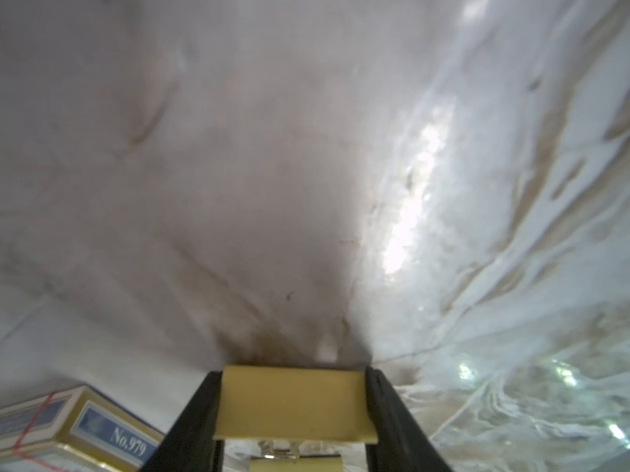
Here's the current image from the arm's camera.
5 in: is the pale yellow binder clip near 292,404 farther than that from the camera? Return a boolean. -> False
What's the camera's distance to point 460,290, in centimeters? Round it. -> I'd estimate 8 cm.
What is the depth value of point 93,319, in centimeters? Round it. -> I'd say 8 cm.
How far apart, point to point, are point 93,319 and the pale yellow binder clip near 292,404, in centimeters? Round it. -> Estimated: 7 cm.
